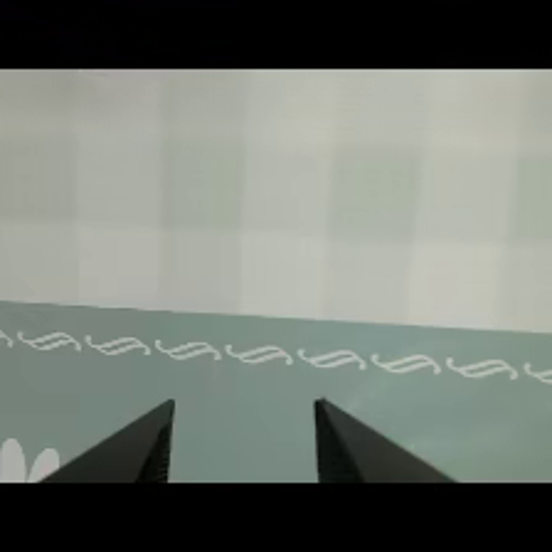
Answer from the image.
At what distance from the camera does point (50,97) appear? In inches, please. About 10.5 in from the camera.
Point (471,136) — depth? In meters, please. Roughly 0.255 m.
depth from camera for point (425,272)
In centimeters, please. About 27.1 cm.
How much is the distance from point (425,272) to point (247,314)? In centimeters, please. approx 8.8 cm
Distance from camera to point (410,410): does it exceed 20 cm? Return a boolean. true
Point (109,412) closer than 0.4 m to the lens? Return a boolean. true
